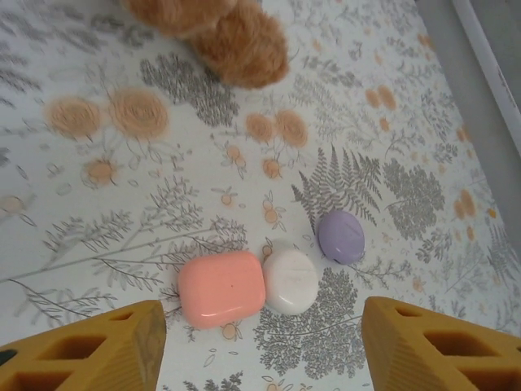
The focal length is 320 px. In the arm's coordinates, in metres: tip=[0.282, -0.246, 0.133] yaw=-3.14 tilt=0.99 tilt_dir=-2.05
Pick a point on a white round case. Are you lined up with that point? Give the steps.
White round case: at (291, 282)
Going straight down, the gripper lands at: (143, 323)
Gap right in the picture ~ 0.098 m
Gap up in the picture ~ 0.028 m
Picture right, in the arm's axes = (cos(yaw), sin(yaw)) = (cos(-3.14), sin(-3.14)) = (-1.000, -0.002)
Picture up, in the arm's axes = (-sin(yaw), cos(yaw)) = (0.002, -1.000)
Move = gap right * picture right + gap up * picture up = 0.098 * (-1.000, -0.002) + 0.028 * (0.002, -1.000) = (-0.098, -0.028) m
New position = tip + move = (0.282, -0.246) + (-0.098, -0.028) = (0.184, -0.274) m
Distance to move = sqrt((-0.098)**2 + (-0.028)**2) = 0.102 m
Lined up (within 0.02 m)? 0.102 >= 0.02, so no
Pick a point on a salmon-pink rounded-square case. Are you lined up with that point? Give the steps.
Salmon-pink rounded-square case: at (221, 290)
Going straight down, the gripper lands at: (143, 323)
Gap right in the picture ~ 0.041 m
Gap up in the picture ~ 0.019 m
Picture right, in the arm's axes = (cos(yaw), sin(yaw)) = (cos(-3.14), sin(-3.14)) = (-1.000, -0.002)
Picture up, in the arm's axes = (-sin(yaw), cos(yaw)) = (0.002, -1.000)
Move = gap right * picture right + gap up * picture up = 0.041 * (-1.000, -0.002) + 0.019 * (0.002, -1.000) = (-0.041, -0.019) m
New position = tip + move = (0.282, -0.246) + (-0.041, -0.019) = (0.241, -0.265) m
Distance to move = sqrt((-0.041)**2 + (-0.019)**2) = 0.045 m
Lined up (within 0.02 m)? 0.045 >= 0.02, so no
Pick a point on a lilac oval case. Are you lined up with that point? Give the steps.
Lilac oval case: at (342, 236)
Going straight down, the gripper lands at: (143, 323)
Gap right in the picture ~ 0.158 m
Gap up in the picture ~ 0.071 m
Picture right, in the arm's axes = (cos(yaw), sin(yaw)) = (cos(-3.14), sin(-3.14)) = (-1.000, -0.002)
Picture up, in the arm's axes = (-sin(yaw), cos(yaw)) = (0.002, -1.000)
Move = gap right * picture right + gap up * picture up = 0.158 * (-1.000, -0.002) + 0.071 * (0.002, -1.000) = (-0.158, -0.071) m
New position = tip + move = (0.282, -0.246) + (-0.158, -0.071) = (0.124, -0.317) m
Distance to move = sqrt((-0.158)**2 + (-0.071)**2) = 0.173 m
Lined up (within 0.02 m)? 0.173 >= 0.02, so no
